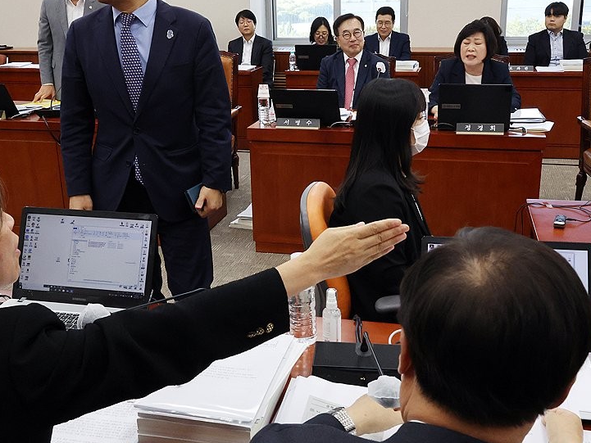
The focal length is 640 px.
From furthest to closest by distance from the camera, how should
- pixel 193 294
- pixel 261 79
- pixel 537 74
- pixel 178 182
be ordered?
pixel 261 79
pixel 537 74
pixel 178 182
pixel 193 294

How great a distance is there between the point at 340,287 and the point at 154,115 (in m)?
0.92

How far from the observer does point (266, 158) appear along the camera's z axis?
153 inches

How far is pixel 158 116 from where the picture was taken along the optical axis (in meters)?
2.31

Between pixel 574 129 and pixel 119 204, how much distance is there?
15.7ft

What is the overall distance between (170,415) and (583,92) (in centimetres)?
426

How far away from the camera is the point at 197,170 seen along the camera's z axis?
242 centimetres

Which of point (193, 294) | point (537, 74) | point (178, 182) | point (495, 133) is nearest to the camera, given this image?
point (193, 294)

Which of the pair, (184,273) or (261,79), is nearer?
(184,273)

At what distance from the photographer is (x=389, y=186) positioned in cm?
206

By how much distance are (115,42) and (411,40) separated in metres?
5.97

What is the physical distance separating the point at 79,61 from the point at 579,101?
4.77 m

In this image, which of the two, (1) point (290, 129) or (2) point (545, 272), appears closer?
(2) point (545, 272)

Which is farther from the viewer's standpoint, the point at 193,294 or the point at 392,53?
the point at 392,53

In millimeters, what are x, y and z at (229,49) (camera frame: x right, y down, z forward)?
(-732, -1919, 7114)

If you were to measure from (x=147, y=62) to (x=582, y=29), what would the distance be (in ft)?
22.6

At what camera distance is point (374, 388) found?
50.5 inches

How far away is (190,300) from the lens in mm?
1022

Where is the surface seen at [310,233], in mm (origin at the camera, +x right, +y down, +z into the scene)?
(43, 36, 1899)

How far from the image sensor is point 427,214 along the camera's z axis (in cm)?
379

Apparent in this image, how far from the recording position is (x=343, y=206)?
2.10 m

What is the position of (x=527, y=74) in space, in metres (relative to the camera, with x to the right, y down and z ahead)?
(2.05, -1.30, 5.66)

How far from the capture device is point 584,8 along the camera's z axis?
24.8ft
